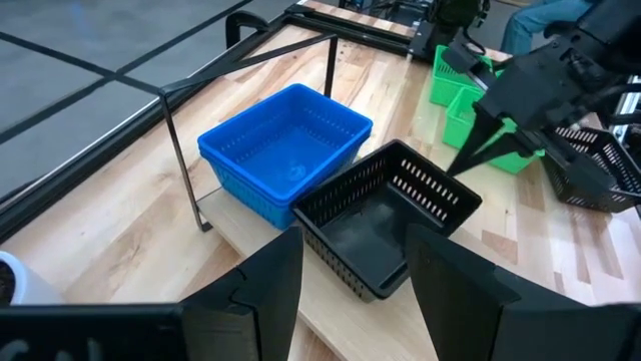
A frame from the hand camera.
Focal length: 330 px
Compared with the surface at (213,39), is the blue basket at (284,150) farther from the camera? No.
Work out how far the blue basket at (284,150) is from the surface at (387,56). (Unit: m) 0.473 m.
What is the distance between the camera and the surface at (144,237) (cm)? 35.9 cm.
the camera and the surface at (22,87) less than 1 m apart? No.
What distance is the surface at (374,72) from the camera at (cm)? 68.2 cm.
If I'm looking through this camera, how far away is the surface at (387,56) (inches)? 29.2 in.
